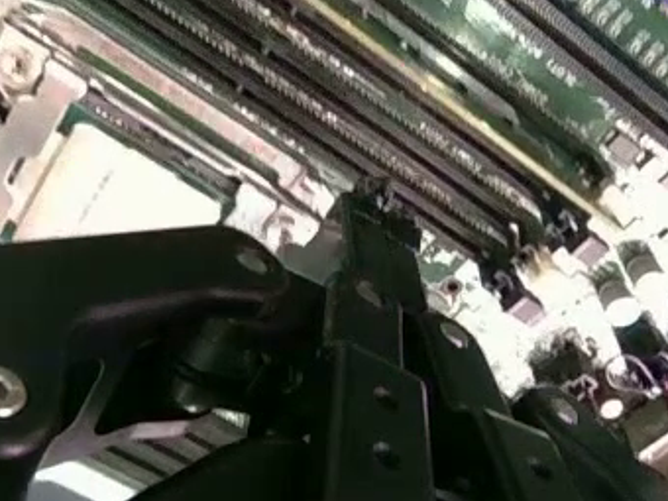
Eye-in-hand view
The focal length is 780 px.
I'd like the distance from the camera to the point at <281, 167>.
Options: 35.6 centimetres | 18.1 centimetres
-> 18.1 centimetres
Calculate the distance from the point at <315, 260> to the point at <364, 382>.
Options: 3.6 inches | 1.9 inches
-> 1.9 inches
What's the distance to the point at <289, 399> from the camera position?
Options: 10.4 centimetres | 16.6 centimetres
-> 10.4 centimetres
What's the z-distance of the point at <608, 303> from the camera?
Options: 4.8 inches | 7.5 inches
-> 7.5 inches
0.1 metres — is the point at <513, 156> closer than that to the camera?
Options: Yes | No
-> No
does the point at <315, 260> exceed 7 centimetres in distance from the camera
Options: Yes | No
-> Yes
